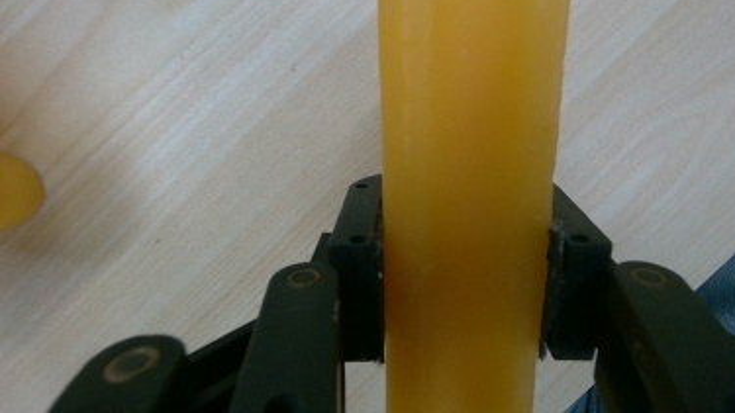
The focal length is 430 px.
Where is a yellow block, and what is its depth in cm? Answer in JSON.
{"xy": [471, 10], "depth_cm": 6.2}
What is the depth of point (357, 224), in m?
0.082
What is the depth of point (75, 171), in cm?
16.1
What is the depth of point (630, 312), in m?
0.062
